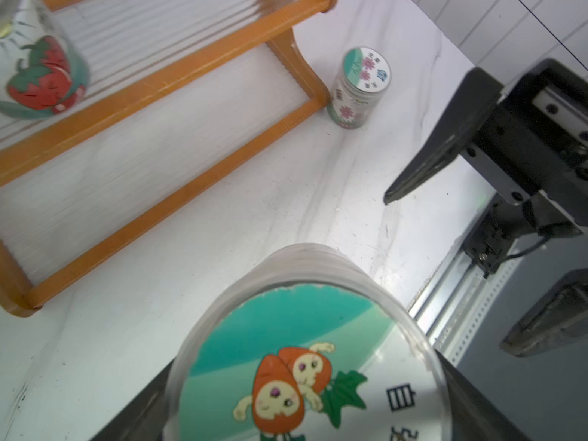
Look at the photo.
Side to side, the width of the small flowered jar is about 72 mm.
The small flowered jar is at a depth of 365 mm.
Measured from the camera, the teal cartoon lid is 66 mm away.
